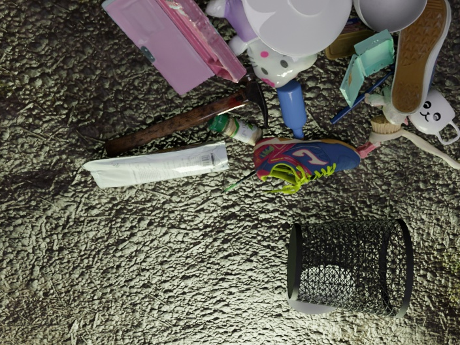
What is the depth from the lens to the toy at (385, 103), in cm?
119.7
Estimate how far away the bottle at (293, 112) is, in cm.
119.0
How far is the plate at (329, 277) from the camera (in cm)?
148.7
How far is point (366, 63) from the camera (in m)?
1.07
